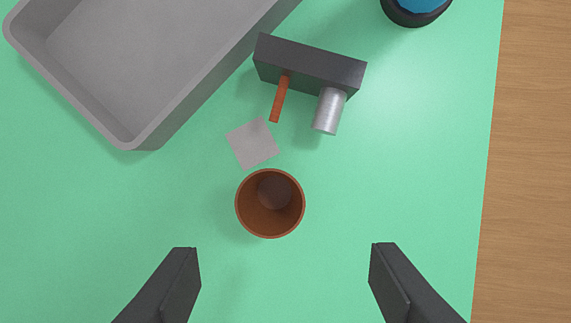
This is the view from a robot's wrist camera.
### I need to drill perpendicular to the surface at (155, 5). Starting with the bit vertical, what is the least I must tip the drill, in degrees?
0

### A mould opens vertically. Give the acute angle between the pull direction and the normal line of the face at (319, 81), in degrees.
89

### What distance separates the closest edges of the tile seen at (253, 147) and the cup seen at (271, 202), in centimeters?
1.8

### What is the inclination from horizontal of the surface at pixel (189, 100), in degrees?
90

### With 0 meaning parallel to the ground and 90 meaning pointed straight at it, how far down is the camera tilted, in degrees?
88

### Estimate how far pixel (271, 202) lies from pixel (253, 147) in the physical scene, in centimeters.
7.8

